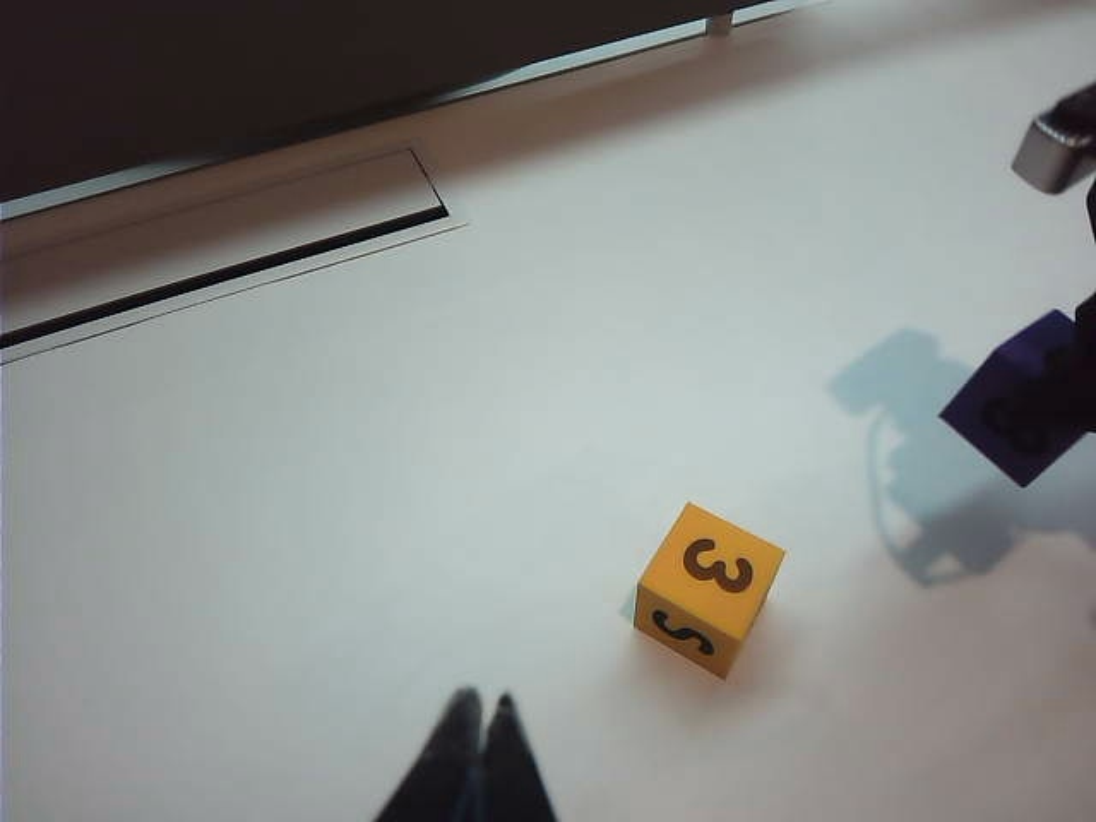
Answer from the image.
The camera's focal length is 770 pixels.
A point further along the ray from the yellow block near (706, 583) past the purple block near (1021, 449) lies on which side of the purple block near (1021, 449), right or left?

Right

Tearing strips off a print of this image starting at its bottom, which of the yellow block near (706, 583) or the purple block near (1021, 449) is torn away first?

The yellow block

After a horizontal flip of the picture, would the purple block near (1021, 449) sit further to the left or right than the yellow block near (706, 583)?

Left

With a gradient filter shading the lower part of the frame, which of the yellow block near (706, 583) or the purple block near (1021, 449) receives heavier shading?

The yellow block

